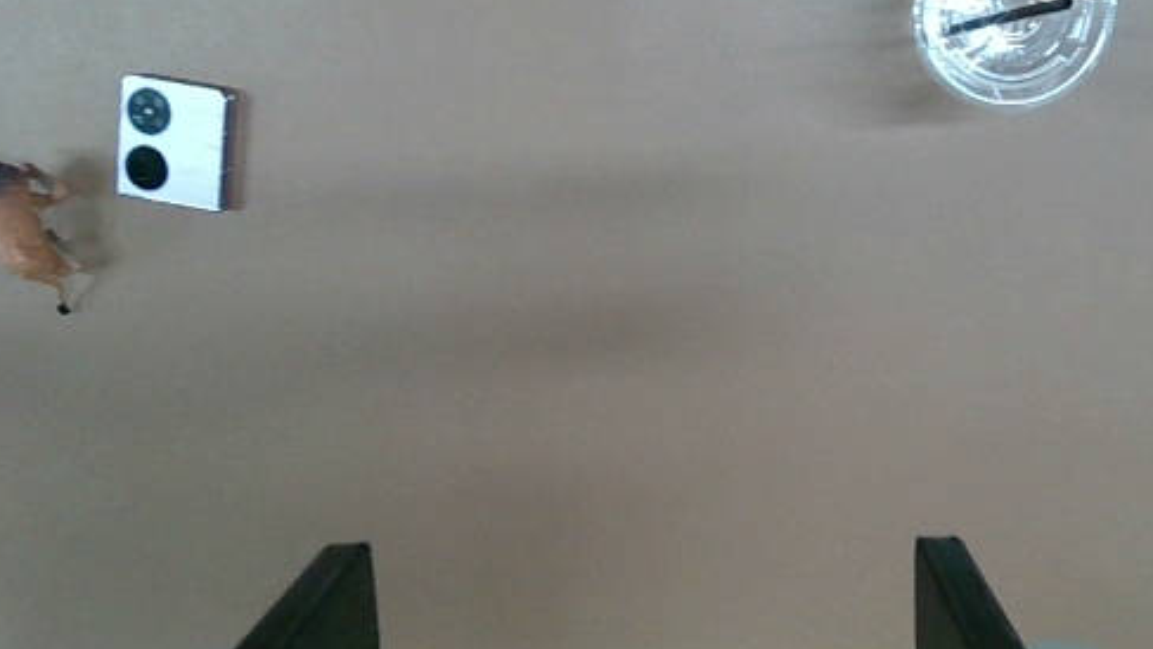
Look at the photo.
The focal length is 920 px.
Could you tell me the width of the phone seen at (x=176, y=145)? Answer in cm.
Approximately 8.2cm.
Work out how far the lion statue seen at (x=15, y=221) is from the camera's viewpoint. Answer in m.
Approximately 0.612m.
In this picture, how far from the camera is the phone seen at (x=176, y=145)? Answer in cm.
Approximately 63.0cm.
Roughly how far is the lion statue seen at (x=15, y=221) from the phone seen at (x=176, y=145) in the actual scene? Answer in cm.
Approximately 11.4cm.
